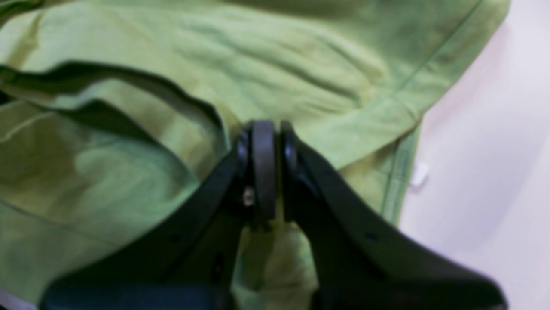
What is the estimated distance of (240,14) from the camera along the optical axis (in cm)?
11.3

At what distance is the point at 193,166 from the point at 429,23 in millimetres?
131

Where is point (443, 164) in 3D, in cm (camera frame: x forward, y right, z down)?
(13.3, 9.5, 0.5)

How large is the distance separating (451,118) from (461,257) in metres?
0.08

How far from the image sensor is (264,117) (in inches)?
4.51

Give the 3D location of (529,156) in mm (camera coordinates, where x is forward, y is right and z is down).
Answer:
(140, 154, 0)

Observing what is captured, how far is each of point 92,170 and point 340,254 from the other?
116mm

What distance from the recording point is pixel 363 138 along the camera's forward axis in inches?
4.42

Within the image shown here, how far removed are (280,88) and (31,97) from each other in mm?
110

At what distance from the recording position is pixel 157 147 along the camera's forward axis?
11.2 centimetres

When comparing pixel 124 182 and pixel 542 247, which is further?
pixel 542 247

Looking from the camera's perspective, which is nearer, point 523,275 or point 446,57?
point 446,57

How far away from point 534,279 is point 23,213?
29.0 cm

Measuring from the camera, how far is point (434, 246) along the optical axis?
13.6 centimetres

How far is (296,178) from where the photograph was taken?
8.8cm

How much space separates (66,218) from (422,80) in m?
0.19

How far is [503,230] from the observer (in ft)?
0.46

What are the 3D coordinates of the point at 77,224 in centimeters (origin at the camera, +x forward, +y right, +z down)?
(11.0, -9.3, 3.3)

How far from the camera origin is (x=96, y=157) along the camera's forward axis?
0.11m

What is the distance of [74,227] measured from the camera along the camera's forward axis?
109 millimetres
